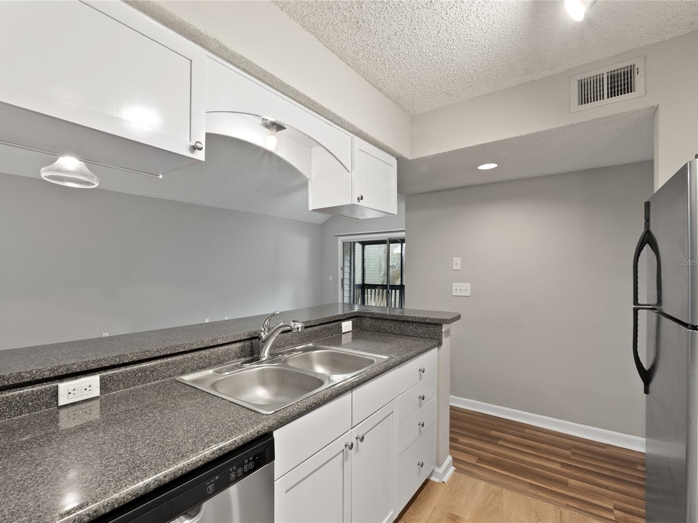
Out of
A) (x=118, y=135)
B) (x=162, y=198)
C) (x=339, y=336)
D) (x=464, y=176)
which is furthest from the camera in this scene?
(x=162, y=198)

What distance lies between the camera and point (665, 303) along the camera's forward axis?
1.27m

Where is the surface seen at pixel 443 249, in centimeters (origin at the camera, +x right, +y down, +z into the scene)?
(90, -12, 343)

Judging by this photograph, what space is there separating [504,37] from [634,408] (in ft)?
8.76

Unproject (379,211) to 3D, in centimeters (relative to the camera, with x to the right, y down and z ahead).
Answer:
(20, -33, 233)

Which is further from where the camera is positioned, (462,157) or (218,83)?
(462,157)

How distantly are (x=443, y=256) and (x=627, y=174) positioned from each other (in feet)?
4.84

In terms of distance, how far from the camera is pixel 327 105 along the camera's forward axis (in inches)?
70.4

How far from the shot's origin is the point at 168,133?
1122 millimetres

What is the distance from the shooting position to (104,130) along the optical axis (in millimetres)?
969

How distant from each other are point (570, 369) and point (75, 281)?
5154 mm

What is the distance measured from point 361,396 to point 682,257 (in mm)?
1157

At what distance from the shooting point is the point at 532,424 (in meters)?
2.99

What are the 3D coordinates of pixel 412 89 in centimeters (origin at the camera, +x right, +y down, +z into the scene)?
(38, -104, 217)

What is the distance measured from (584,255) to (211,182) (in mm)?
4408

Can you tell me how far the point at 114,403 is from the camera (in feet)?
3.72

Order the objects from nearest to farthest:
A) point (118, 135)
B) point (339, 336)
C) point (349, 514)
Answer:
point (118, 135)
point (349, 514)
point (339, 336)

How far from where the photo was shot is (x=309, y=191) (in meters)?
2.21

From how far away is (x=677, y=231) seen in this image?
1.14 metres

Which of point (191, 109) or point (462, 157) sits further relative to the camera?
point (462, 157)

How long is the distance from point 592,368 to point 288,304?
16.9 ft

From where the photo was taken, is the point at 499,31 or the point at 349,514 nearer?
the point at 349,514

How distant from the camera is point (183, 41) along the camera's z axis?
3.89ft
